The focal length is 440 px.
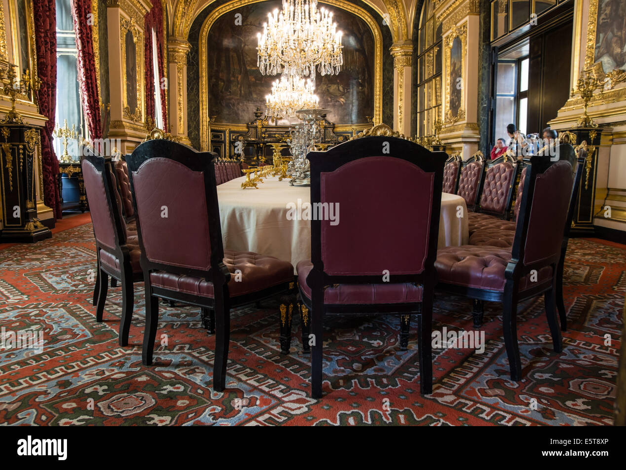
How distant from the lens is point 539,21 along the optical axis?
7.47 m

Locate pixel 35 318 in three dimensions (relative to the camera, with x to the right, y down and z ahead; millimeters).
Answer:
(-1692, 510, 2686)

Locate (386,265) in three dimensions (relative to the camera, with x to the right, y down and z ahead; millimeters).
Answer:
(291, 119, 1741)

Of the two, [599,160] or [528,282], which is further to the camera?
[599,160]

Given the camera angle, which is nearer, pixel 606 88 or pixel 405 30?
pixel 606 88

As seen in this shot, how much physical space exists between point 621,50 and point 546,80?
3819 mm

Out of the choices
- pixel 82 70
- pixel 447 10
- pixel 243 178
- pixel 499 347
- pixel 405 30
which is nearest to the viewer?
pixel 499 347

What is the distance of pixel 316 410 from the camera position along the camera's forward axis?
1677 mm

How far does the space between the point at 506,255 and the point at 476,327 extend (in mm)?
576

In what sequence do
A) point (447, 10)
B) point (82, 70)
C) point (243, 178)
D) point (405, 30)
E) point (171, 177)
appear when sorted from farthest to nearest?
point (405, 30) > point (447, 10) > point (82, 70) > point (243, 178) > point (171, 177)

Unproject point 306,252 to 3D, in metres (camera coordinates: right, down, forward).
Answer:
(-0.03, 0.09, 2.35)

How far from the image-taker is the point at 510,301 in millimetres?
1940

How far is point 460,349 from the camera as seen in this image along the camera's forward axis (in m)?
2.26

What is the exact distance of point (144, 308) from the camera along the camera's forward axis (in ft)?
9.64

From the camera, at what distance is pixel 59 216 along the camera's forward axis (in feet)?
23.0

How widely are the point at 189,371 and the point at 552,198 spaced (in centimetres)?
183

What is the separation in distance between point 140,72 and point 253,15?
19.6 ft

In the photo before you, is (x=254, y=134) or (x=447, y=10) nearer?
(x=447, y=10)

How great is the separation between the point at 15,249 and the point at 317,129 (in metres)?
3.68

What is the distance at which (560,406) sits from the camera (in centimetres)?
170

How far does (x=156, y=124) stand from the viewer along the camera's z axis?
10.8 meters

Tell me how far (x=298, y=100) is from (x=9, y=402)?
10.1 metres

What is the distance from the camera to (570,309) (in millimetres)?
2841
